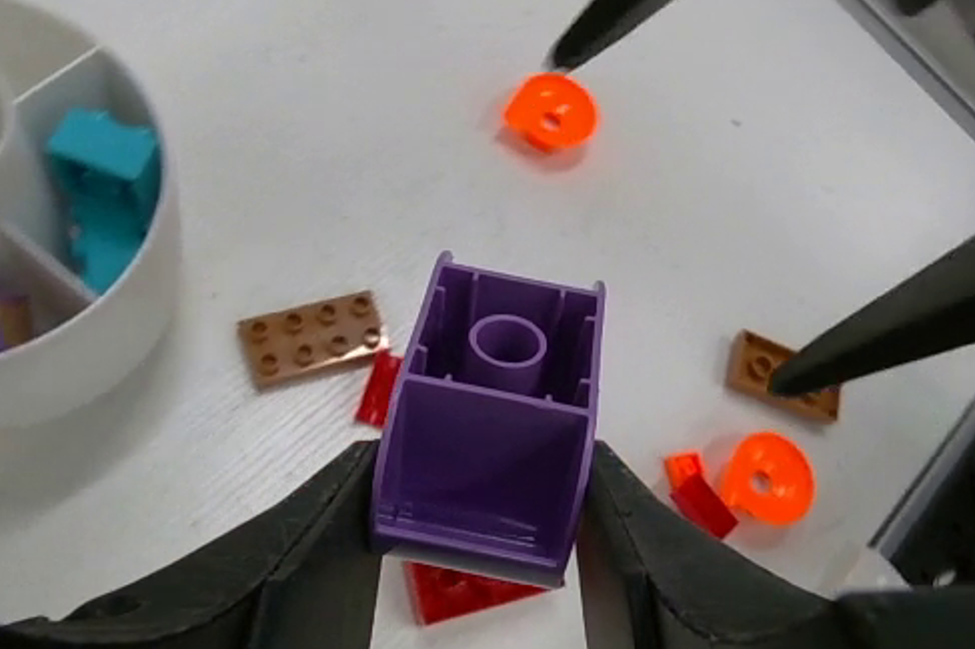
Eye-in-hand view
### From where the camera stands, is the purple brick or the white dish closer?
the purple brick

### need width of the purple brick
0.033 m

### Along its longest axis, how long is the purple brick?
0.054 m

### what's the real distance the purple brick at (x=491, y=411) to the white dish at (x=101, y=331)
0.196 m

